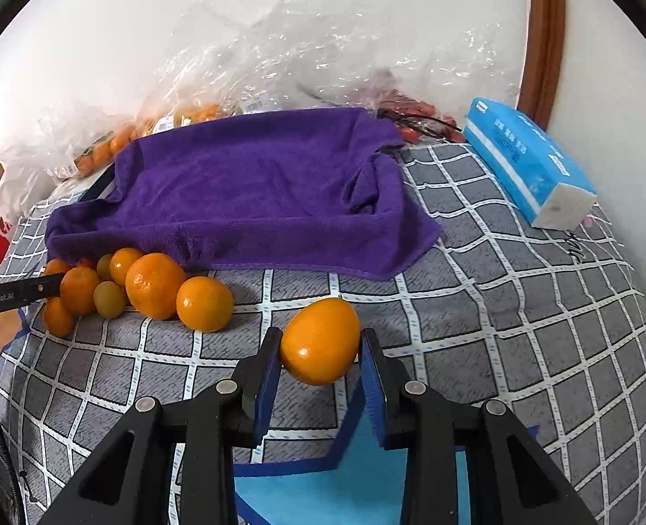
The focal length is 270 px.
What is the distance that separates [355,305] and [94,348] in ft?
0.617

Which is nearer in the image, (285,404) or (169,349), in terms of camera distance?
(285,404)

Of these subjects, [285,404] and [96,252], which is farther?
[96,252]

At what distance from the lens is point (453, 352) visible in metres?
0.127

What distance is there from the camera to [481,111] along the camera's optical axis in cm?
22.5

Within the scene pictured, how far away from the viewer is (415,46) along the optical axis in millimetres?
308

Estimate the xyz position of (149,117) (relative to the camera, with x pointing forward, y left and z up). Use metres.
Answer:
(0.354, 0.300, 0.253)

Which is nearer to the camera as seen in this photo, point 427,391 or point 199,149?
point 427,391

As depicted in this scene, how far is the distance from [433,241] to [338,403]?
0.119 m

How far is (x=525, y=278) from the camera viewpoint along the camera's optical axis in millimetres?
148

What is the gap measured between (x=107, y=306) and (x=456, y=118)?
0.451 m

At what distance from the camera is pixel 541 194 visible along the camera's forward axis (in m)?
0.167

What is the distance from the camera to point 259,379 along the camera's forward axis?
0.258 feet

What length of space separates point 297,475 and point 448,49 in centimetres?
49.0

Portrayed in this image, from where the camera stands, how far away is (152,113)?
1.138ft

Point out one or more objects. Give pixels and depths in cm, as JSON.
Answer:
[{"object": "blue tissue pack", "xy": [529, 164], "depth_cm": 17.5}]

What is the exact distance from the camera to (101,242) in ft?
0.557

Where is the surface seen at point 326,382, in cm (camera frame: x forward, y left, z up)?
(10.0, -0.1, -4.7)
